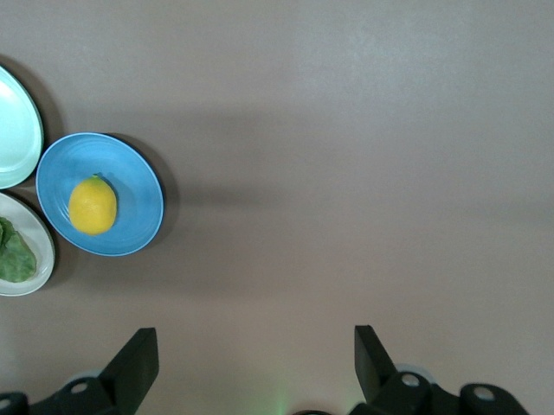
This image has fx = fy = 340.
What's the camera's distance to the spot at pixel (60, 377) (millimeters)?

~677 millimeters

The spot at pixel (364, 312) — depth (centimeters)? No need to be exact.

~57 centimeters

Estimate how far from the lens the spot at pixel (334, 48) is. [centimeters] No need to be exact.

~44 centimeters

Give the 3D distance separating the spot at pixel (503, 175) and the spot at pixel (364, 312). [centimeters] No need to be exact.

~30 centimeters

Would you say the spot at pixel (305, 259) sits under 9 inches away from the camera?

no

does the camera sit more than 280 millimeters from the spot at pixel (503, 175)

yes

